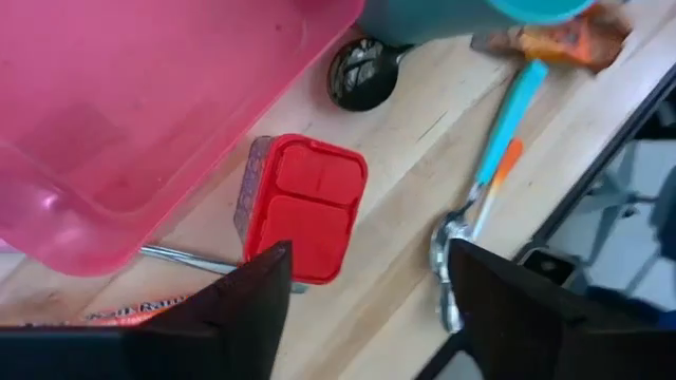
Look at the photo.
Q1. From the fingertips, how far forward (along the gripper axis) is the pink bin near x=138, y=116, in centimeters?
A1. 10.0 centimetres

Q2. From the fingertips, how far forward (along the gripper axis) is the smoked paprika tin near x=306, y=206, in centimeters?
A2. 4.5 centimetres

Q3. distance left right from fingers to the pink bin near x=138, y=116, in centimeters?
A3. left by 12.6 centimetres

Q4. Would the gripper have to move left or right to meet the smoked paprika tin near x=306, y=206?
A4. left

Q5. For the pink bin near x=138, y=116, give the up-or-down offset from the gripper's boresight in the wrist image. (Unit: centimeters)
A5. up by 3.0 centimetres

